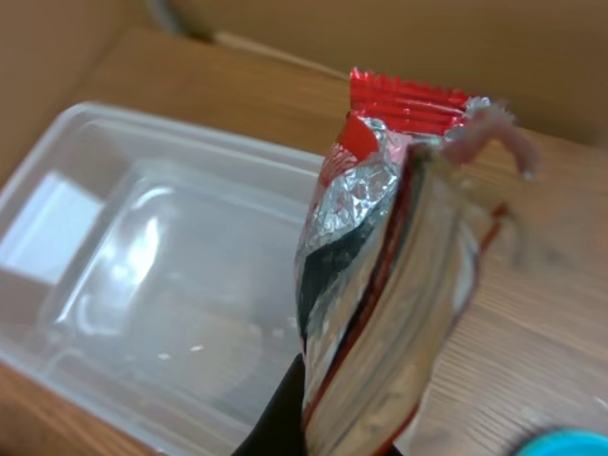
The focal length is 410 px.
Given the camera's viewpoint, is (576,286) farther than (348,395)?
Yes

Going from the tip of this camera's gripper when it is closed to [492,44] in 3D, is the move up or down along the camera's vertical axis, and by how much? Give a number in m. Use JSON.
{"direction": "up", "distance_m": 0.168}

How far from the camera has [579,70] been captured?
274 millimetres

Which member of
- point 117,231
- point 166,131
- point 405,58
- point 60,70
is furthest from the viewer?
point 60,70

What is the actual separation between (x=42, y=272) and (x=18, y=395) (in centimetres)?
11.5

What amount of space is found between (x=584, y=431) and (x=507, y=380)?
0.05 metres

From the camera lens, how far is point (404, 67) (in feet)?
1.18

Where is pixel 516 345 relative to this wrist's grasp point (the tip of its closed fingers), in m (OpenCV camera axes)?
(0.149, 0.050, 0.193)

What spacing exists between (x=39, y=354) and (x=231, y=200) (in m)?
0.21

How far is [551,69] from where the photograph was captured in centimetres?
28.5

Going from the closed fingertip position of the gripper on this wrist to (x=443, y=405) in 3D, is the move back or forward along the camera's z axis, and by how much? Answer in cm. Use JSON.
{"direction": "forward", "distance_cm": 18.9}

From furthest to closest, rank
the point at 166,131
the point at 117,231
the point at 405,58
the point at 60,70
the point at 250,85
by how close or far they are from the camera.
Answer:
the point at 60,70 → the point at 250,85 → the point at 117,231 → the point at 405,58 → the point at 166,131

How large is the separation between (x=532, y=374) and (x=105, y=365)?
334 millimetres

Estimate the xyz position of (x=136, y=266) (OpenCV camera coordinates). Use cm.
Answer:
(-15.3, 3.5, 38.1)

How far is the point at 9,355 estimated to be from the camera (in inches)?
10.33

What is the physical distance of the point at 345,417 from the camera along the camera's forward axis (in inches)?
2.47

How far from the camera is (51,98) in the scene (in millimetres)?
486

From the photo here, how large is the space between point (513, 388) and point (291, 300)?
17.3 centimetres

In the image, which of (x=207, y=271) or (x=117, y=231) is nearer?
(x=207, y=271)

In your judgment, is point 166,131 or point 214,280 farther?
point 214,280

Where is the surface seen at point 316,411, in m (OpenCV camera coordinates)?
(0.002, 0.029, 0.065)

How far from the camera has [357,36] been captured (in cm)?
35.7

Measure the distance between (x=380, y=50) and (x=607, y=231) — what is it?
234 mm

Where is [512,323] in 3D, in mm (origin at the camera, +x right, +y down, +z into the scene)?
(153, 70, 294)

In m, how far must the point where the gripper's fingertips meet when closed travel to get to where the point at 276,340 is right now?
0.24

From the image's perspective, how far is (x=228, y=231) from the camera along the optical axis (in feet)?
1.23

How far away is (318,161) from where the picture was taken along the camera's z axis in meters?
0.27
